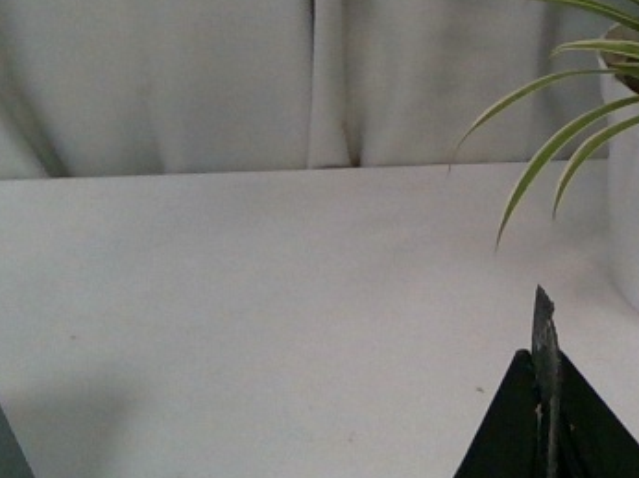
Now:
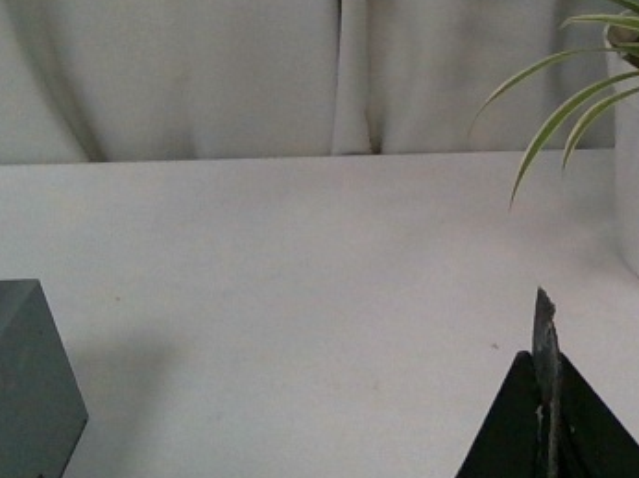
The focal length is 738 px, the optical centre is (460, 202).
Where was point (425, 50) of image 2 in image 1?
[405, 59]
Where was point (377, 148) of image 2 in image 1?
[356, 160]
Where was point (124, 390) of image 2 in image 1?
[76, 445]
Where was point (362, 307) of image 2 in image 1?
[338, 344]
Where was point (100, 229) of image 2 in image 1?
[57, 255]
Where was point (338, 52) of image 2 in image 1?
[312, 61]
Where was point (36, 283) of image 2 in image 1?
out of view
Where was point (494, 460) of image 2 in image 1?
on the gripper
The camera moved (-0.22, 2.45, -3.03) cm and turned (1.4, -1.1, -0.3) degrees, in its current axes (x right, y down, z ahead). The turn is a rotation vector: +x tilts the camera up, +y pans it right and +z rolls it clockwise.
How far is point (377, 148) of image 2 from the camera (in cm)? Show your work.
In image 1: (356, 160)
Lens distortion: small
Corrected for the turn = (356, 160) rotated by (-1.4, 1.1, 0.3) degrees = (371, 178)
Shift in y = 178 - 148 = 30 px
Pixels from centre = 178 - 202 = -24 px
Depth = (focal length * move down - pixels from centre * move ahead) / shift = (738 * 2.45 - (-24) * (-3.03)) / 30 = (1808.1 - 72.72) / 30 = 1735.38 / 30 = 57.8 cm
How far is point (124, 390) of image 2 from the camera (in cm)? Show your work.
In image 1: (76, 445)
Lens distortion: small
Corrected for the turn = (76, 445) rotated by (-1.4, 1.1, 0.3) degrees = (89, 461)
Shift in y = 461 - 390 = 71 px
Pixels from centre = 461 - 202 = 259 px
Depth = (focal length * move down - pixels from centre * move ahead) / shift = (738 * 2.45 - 259 * (-3.03)) / 71 = (1808.1 - (-784.77)) / 71 = 2592.87 / 71 = 36.5 cm
